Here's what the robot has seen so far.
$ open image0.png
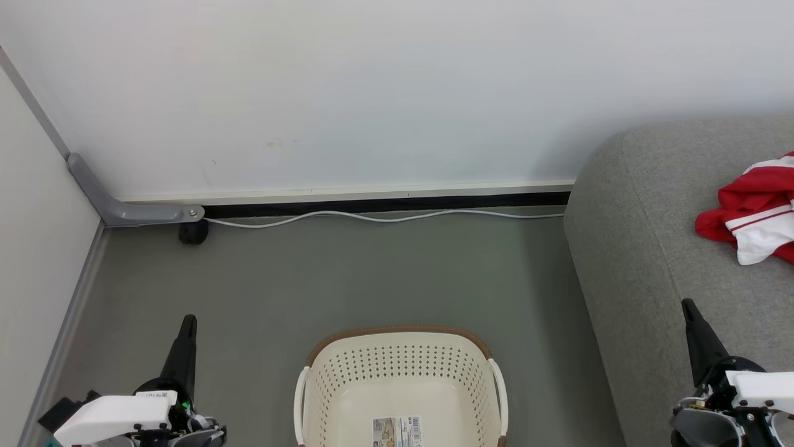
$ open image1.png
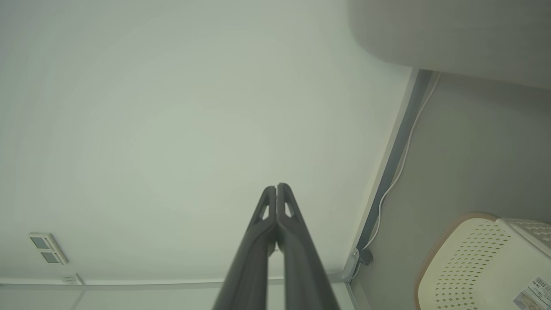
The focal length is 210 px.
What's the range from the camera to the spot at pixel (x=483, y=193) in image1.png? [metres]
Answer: 0.467 m
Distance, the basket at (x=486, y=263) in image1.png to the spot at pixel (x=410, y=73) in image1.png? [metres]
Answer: 0.524 m
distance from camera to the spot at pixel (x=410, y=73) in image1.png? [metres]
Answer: 0.618 m
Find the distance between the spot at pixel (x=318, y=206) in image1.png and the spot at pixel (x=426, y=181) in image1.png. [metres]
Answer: 0.375 m
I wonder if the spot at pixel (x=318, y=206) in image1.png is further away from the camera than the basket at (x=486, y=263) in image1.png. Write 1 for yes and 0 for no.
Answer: 1
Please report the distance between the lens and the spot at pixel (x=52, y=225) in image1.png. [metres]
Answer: 0.749 m
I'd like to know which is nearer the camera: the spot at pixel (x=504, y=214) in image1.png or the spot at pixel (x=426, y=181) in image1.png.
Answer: the spot at pixel (x=504, y=214) in image1.png
